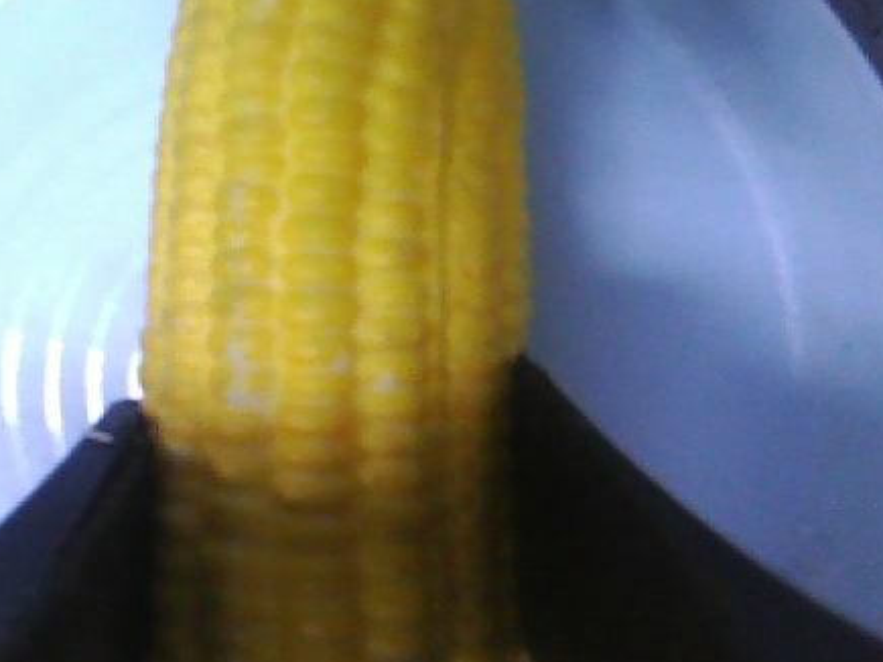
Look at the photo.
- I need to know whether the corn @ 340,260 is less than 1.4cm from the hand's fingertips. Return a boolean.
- false
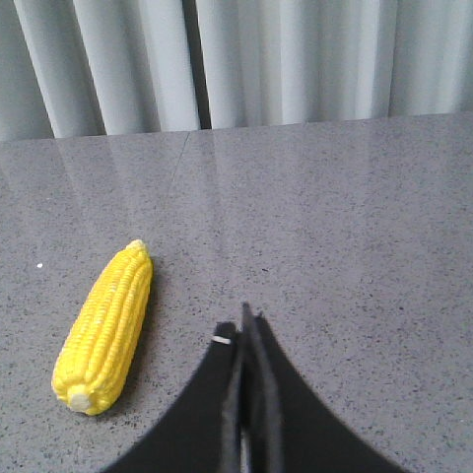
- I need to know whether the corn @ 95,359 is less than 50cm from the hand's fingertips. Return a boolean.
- true
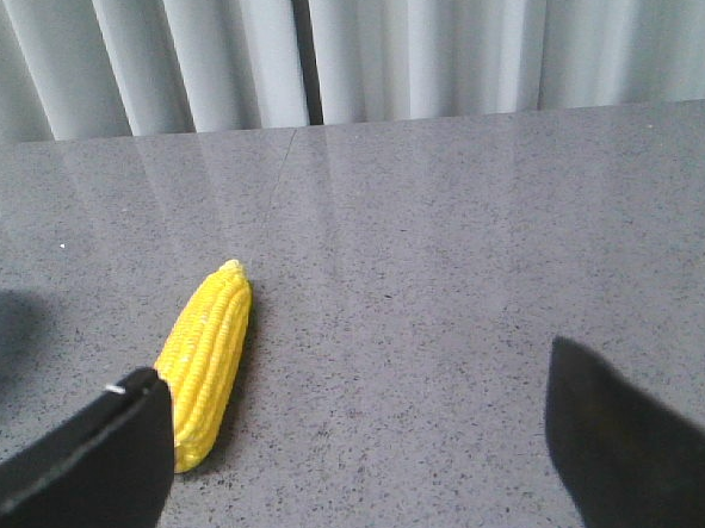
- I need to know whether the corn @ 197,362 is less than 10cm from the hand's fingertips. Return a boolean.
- false
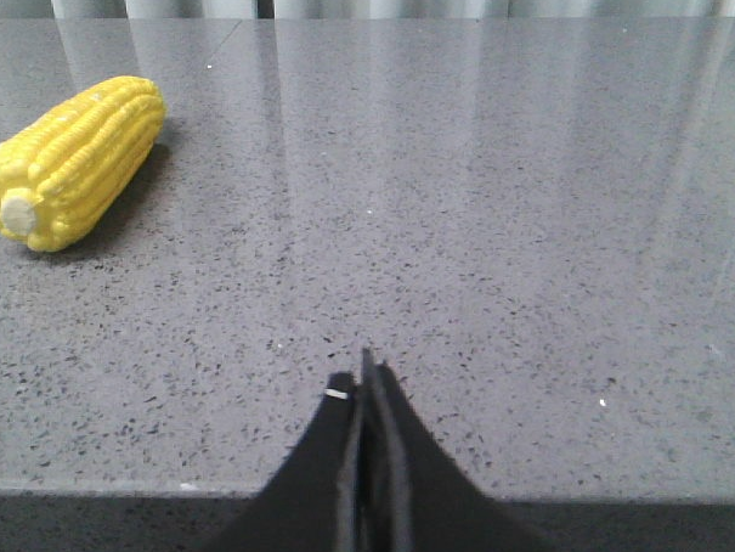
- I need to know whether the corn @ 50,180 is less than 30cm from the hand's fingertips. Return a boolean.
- true
